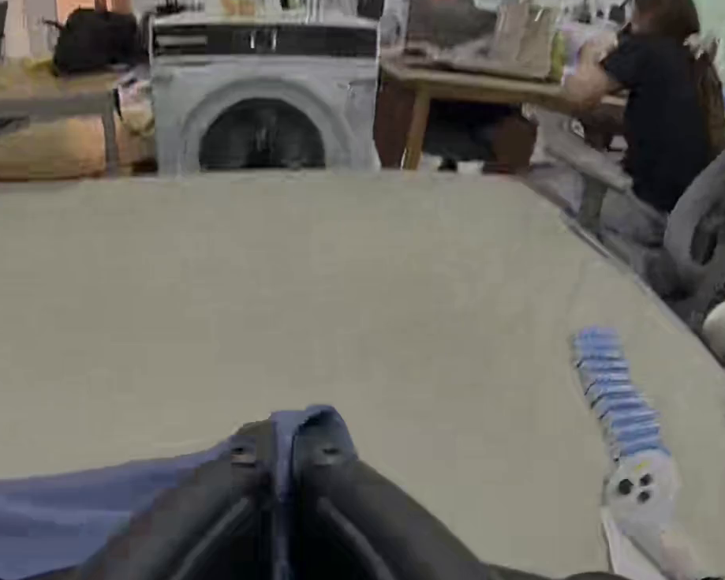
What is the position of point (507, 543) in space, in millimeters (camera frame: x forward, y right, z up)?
(322, 123, -205)

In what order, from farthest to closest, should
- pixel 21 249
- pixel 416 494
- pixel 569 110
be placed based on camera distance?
pixel 569 110
pixel 21 249
pixel 416 494

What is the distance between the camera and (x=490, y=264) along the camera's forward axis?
0.665 meters

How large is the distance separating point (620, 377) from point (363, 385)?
1.005 ft

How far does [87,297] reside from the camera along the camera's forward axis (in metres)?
0.496

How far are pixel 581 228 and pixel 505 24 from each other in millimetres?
708

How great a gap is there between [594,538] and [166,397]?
41.0 centimetres

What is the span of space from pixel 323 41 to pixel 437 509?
1039mm

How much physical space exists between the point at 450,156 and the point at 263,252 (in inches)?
43.14

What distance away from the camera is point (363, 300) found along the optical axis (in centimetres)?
56.3

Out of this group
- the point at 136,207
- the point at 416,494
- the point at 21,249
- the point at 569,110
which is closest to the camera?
the point at 416,494

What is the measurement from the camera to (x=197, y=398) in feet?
1.329

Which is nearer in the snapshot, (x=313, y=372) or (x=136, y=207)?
(x=313, y=372)

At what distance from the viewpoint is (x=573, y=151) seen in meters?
1.060

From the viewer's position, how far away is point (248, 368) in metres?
0.447

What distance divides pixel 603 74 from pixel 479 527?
3.622 feet

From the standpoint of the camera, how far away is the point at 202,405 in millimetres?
398

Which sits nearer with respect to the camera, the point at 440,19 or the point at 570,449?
the point at 570,449

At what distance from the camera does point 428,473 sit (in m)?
0.372

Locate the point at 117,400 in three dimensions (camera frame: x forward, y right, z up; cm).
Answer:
(38.2, -23.0, -11.3)

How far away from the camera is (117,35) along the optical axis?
33.63 inches

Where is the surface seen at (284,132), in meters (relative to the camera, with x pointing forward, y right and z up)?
(1.147, -0.205, 0.426)

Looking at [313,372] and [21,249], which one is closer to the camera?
[313,372]
